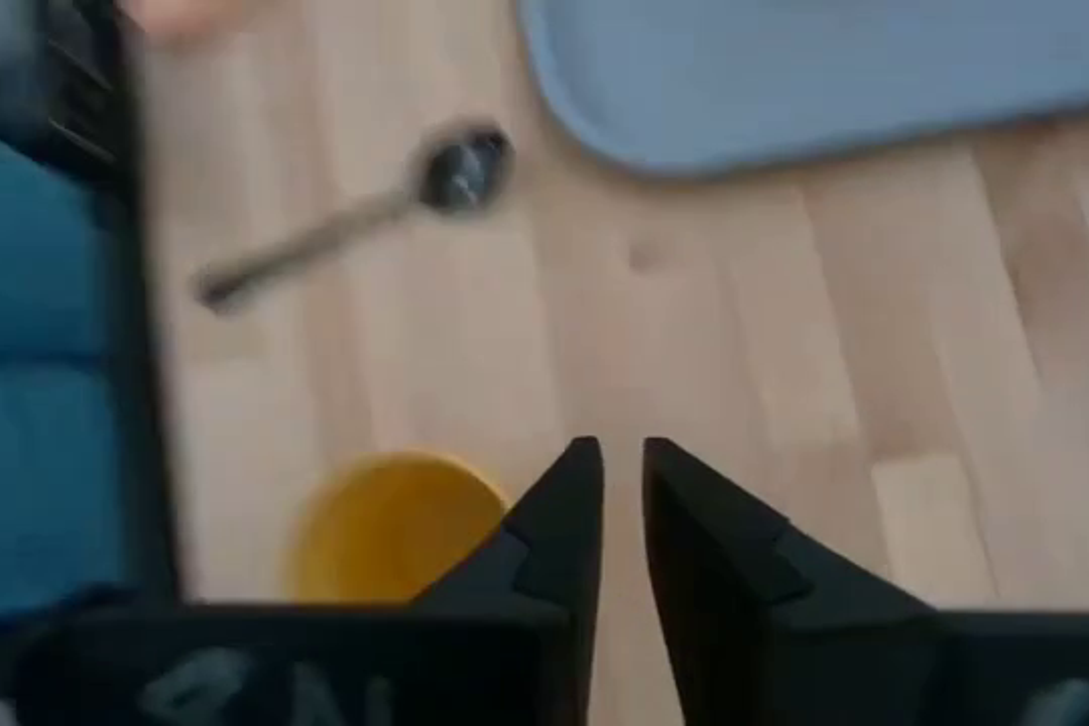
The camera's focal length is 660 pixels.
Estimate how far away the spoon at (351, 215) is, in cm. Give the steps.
Actual span: about 17.0 cm
Edge pixels: (197, 279), (511, 151)
Span in the image = sqrt((511 - 197)^2 + (279 - 151)^2) = 339 px
Distance from the camera = focal length * actual span / span in the image = 660 * 17.0 / 339 = 33.1 cm
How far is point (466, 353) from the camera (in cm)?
32.0
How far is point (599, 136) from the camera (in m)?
0.316
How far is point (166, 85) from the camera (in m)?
0.340
